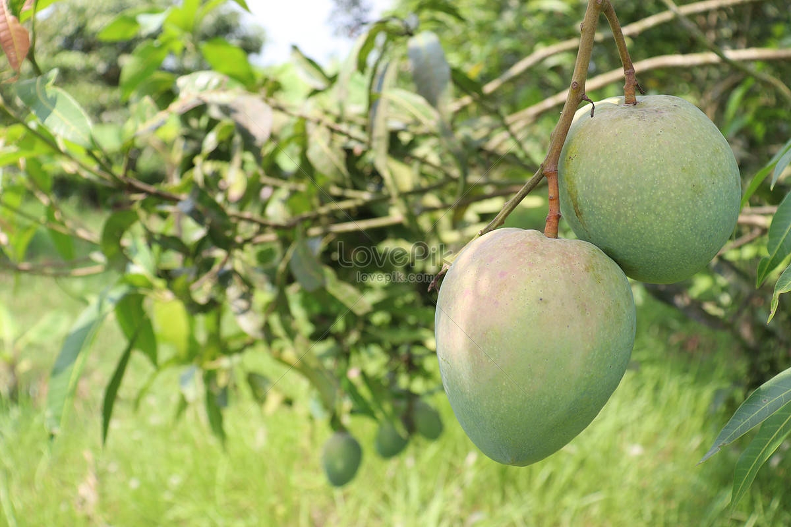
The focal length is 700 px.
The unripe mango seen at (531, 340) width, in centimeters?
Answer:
10.1 centimeters.
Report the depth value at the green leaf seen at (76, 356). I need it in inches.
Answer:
26.0 inches.
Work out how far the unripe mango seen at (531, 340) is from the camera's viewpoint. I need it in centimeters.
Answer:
34.8 centimeters.
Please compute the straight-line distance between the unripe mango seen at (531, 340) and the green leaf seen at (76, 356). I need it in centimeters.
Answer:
48.6 centimeters.
